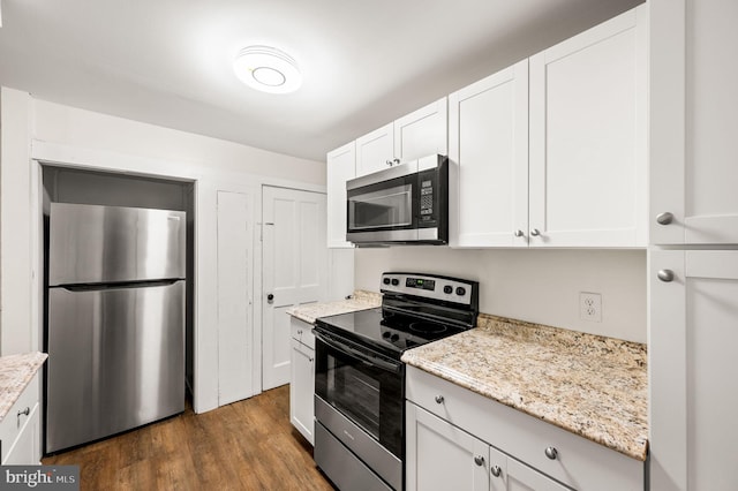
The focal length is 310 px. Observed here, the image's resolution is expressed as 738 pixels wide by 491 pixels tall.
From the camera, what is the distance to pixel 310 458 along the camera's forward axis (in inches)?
81.5

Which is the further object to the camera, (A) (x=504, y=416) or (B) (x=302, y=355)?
(B) (x=302, y=355)

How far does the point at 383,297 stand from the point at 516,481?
1453mm

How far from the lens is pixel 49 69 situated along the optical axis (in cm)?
165

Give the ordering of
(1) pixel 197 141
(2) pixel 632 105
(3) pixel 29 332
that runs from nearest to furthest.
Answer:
(2) pixel 632 105
(3) pixel 29 332
(1) pixel 197 141

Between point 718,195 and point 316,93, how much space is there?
183cm

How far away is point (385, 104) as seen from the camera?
6.70ft

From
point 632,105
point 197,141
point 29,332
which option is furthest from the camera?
point 197,141

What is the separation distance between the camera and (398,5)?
3.93ft

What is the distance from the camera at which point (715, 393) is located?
68 cm

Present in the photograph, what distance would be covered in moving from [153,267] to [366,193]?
70.6 inches

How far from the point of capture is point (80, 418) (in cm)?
211

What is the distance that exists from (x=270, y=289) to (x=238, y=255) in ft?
1.55

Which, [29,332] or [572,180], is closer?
[572,180]

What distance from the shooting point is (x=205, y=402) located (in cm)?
261

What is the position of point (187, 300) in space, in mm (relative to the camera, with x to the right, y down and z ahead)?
(-1906, 575, 3203)

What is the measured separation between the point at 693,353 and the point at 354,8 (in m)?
1.53

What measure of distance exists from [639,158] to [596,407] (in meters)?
0.80

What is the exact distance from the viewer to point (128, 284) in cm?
233

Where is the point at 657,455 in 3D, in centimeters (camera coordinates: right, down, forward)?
(71, 52, 75)

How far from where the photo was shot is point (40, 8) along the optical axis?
1209 millimetres

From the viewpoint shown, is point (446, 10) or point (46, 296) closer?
point (446, 10)

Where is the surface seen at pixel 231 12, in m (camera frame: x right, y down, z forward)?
(-0.55, -0.94, 1.22)
